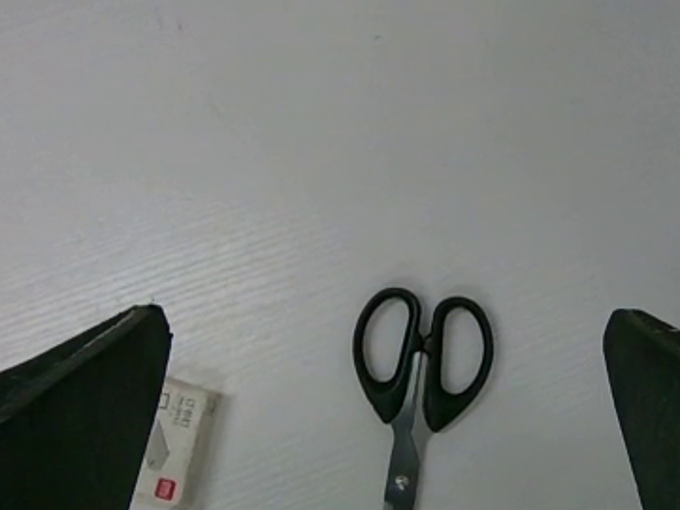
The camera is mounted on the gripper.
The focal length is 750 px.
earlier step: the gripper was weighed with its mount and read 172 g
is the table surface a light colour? yes, the surface is a pale whitish grey.
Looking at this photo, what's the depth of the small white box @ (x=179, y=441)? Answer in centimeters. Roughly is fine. 35
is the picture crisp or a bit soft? a bit soft and grainy
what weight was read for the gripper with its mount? 172 g
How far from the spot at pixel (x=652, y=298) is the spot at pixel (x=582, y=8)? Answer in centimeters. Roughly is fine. 15
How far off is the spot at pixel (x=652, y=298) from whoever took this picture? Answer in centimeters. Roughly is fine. 33
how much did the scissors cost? i can't tell the price of the scissors from a photo.
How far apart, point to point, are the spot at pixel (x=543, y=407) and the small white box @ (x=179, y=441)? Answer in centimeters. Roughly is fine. 17
